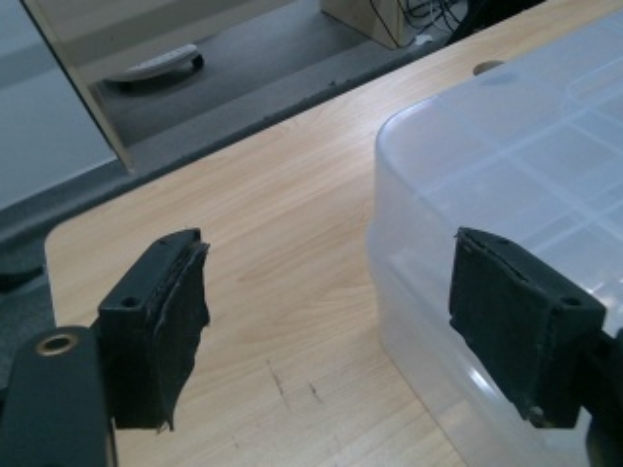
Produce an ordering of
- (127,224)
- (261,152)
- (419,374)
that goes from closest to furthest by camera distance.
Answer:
(419,374) < (127,224) < (261,152)

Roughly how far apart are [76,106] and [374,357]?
128.4cm

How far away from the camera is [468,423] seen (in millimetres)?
239

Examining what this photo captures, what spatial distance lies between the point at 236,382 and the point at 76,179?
1.32m

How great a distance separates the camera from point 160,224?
0.43 m

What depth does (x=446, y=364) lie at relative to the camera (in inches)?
8.68

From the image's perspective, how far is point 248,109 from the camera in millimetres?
1597

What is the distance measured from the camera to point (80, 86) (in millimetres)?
1212

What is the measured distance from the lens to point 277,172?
1.492ft

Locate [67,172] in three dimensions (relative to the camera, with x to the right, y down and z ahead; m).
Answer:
(-0.809, -0.203, 1.343)

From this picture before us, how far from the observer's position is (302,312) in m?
0.34

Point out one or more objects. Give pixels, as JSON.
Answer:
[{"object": "box", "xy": [553, 166]}]

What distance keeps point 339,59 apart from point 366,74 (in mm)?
180

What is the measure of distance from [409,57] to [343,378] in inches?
63.86

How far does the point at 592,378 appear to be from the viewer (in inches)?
2.73

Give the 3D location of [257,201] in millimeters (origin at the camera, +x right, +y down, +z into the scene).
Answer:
(-55, -33, 431)

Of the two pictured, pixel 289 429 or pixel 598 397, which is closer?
pixel 598 397

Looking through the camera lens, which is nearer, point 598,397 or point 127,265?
point 598,397
